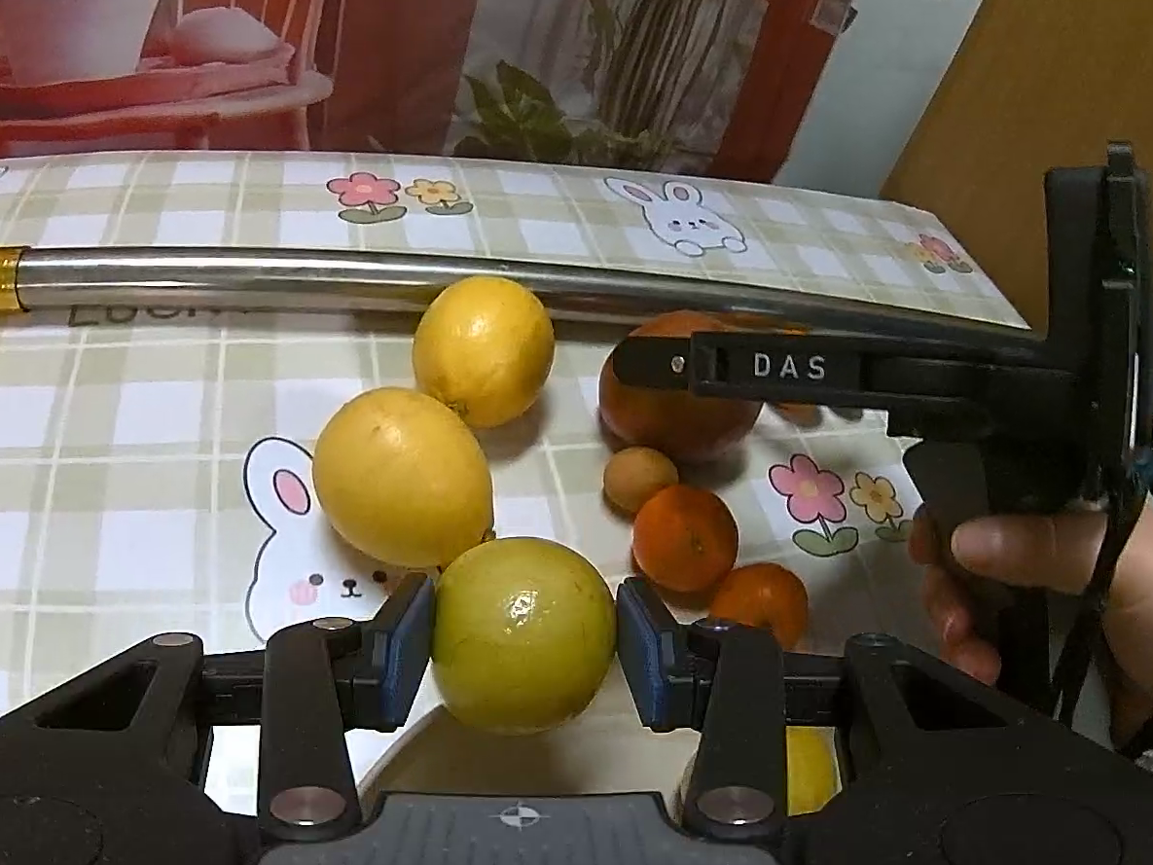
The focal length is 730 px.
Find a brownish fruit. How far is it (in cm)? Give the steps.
Location: (634, 474)
Edges: (606, 497), (663, 455)
Size in pixels = √((663 − 606)² + (497 − 455)²) = 71 px
Physical size ≈ 2.7 cm
Depth = focal length × physical size ÷ size in pixels = 730 × 2.7 ÷ 71 = 27.8 cm
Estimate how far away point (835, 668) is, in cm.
9.4
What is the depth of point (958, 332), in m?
0.407
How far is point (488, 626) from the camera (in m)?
0.135
